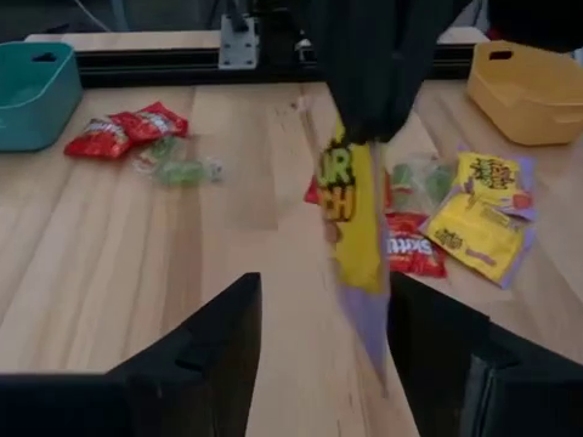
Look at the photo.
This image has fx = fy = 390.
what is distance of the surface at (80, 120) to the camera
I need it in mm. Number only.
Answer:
460
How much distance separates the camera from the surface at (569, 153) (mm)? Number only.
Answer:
447
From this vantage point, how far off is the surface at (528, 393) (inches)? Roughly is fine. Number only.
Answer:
2
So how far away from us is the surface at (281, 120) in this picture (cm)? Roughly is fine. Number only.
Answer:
47
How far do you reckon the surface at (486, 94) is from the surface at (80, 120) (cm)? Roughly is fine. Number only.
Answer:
48
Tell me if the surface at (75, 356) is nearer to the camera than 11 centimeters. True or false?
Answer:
False
